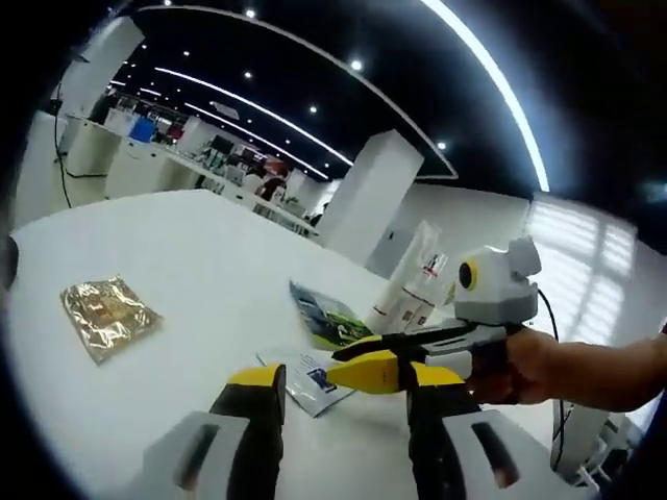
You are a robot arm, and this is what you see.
The surface at (178, 373) — depth, in m? Return JSON. -> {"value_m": 0.08}
Is the camera more than 0.043 m away from the surface at (320, 446)? Return JSON. -> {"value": true}
Nearer to camera: the surface at (486, 176), or the surface at (329, 396)? Return JSON. -> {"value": "surface at (329, 396)"}
Where along the depth axis is the surface at (275, 146), counting from the camera, in m? Return JSON. -> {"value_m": 4.86}
Does the surface at (509, 224) fall at a range of less than 5.2 m from the camera? Return JSON. -> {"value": true}
What distance is the surface at (489, 226) from the camera at, in m? Return JSON. -> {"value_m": 2.47}
